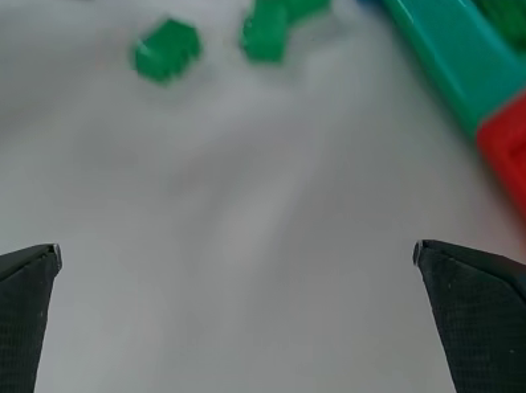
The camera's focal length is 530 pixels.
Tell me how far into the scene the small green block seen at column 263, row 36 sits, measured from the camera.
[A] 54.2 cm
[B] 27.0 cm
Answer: B
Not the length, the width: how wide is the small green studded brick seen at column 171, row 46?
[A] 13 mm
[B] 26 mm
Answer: B
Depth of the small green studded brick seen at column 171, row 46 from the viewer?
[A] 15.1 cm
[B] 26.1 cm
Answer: B
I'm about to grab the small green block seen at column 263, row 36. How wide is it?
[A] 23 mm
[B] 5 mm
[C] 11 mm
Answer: A
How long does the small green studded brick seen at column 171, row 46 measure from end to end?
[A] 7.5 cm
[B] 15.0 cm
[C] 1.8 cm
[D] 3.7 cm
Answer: D
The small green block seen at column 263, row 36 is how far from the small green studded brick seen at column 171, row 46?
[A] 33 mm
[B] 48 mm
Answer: B
